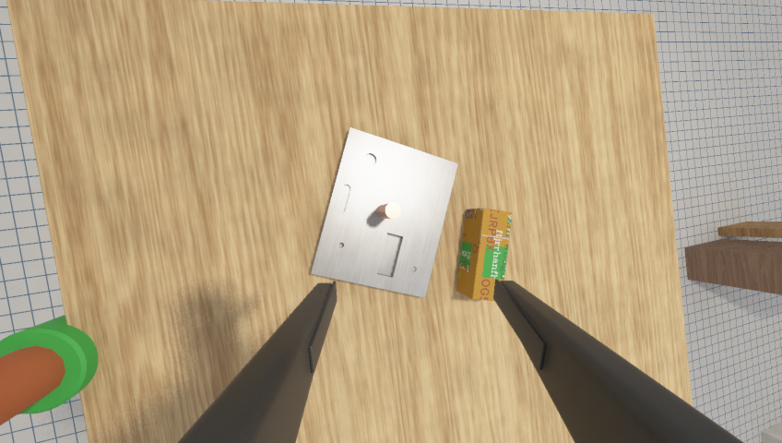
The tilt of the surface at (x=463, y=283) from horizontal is 90 deg.
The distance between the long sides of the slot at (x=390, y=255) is 0.9 in.
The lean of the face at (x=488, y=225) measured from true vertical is 90 deg.
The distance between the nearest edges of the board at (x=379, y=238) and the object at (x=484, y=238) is 1.4 in.
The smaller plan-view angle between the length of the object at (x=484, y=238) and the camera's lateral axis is 82 deg.
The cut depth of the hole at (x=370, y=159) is 0.3 in.
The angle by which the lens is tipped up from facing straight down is 13 deg.
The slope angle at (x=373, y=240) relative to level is 0 deg.
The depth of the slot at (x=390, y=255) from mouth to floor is 0.4 in.
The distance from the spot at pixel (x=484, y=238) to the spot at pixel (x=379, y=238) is 5.6 in.
